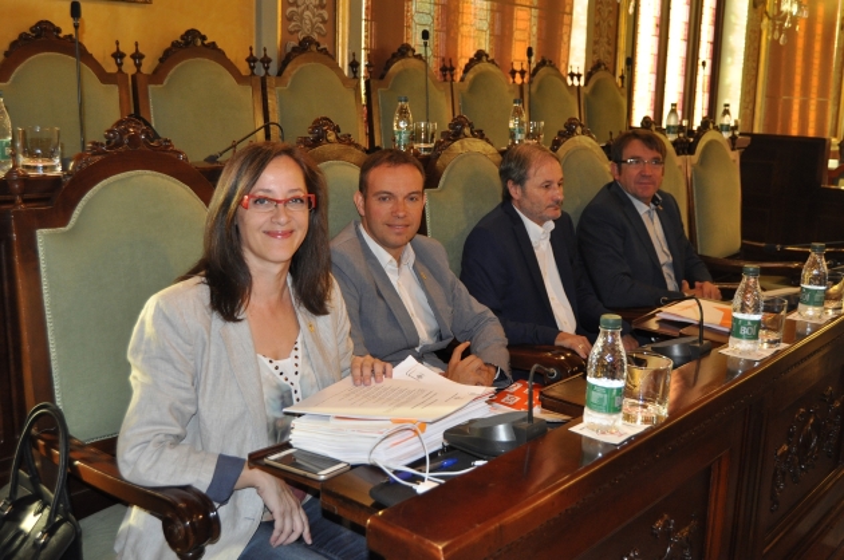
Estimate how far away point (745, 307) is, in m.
1.798
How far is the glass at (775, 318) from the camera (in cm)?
187.9
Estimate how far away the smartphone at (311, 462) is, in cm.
139.8
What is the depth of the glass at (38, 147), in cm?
192.0
